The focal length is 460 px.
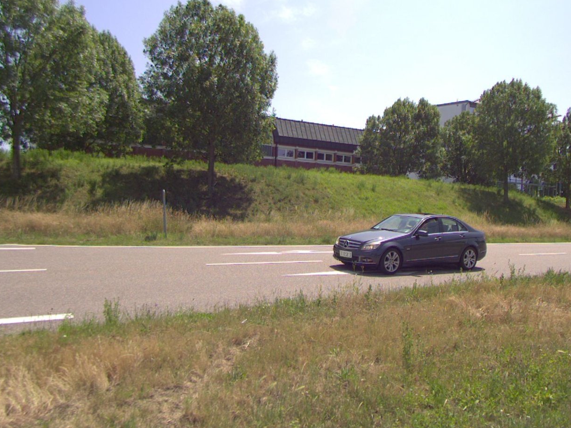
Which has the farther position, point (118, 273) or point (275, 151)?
point (275, 151)

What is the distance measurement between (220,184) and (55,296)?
21506mm

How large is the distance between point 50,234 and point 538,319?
13860mm

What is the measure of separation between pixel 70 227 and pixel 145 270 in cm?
778

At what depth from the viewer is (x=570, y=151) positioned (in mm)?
43254

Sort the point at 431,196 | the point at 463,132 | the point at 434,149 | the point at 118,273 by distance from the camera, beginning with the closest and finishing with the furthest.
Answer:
the point at 118,273, the point at 431,196, the point at 463,132, the point at 434,149

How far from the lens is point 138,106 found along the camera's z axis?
1041 inches

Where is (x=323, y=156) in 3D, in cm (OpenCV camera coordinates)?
(436, -632, 5231)

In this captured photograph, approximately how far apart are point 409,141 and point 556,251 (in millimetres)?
28910

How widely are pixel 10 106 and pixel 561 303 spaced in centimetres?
2537

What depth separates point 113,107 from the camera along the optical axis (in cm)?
3600

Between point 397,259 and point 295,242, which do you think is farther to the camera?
point 295,242

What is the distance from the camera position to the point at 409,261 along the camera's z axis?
1147 centimetres

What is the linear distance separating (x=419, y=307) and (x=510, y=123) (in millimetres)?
36775

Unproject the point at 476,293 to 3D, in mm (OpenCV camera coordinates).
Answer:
(2804, 1124, 6711)

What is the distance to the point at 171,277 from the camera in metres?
8.76

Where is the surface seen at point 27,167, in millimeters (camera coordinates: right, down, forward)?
(-13395, -2293, 24128)

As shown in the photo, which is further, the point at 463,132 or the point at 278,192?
the point at 463,132

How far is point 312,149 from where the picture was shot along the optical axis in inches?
2030

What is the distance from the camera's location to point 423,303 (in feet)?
20.6

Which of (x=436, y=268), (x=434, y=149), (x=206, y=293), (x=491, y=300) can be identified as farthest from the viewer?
(x=434, y=149)

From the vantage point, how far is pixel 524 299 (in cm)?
626

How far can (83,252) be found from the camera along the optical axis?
11476 millimetres
